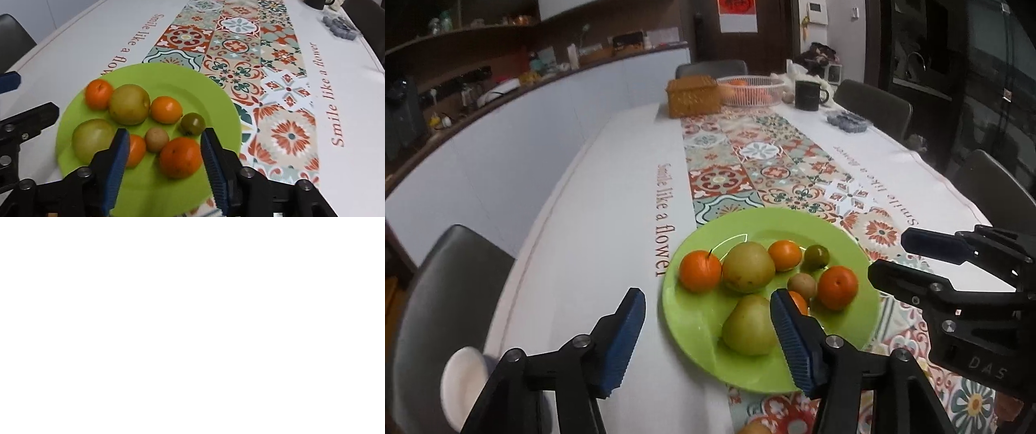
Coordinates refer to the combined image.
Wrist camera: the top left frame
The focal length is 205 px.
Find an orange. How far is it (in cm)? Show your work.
Position in the image: (99, 94)
Edge pixels: (92, 110), (102, 79)
Size in pixels = sqrt((102 - 92)**2 + (110 - 79)**2) = 33 px
True size ~ 4.1 cm
Depth = focal length * true size / size in pixels = 205 * 4.1 / 33 = 25.5 cm
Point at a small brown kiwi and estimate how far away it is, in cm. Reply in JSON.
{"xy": [156, 139], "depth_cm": 20.6}
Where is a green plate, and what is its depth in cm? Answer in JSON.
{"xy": [215, 91], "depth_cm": 26.2}
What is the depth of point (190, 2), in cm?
55.3
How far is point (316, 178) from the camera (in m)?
0.171
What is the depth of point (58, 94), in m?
0.304
